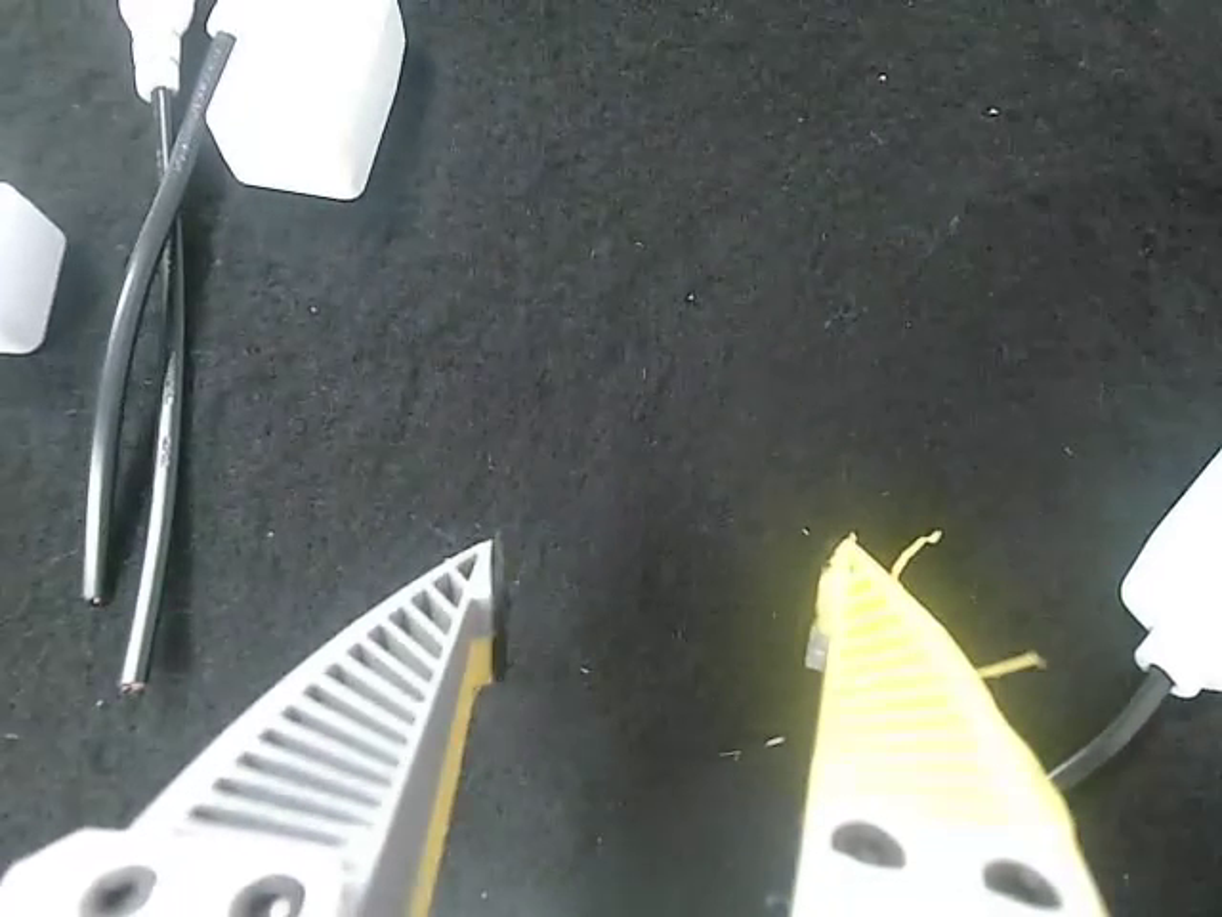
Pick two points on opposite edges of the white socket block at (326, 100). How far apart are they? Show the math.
Actual size ≈ 3.9 cm
Edge pixels: (212, 100), (392, 100)
Size in the image = 392 - 212 = 180 px
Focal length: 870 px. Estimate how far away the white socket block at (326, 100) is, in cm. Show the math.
Depth = focal length · actual size / size in the image = 870 · 3.9 / 180 = 18.9 cm
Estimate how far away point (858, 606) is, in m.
0.112
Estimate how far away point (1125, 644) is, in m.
0.174
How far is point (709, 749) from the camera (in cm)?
16.7
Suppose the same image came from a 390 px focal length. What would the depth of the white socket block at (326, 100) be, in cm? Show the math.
Depth = focal length · actual size / size in the image = 390 · 3.9 / 180 = 8.4 cm
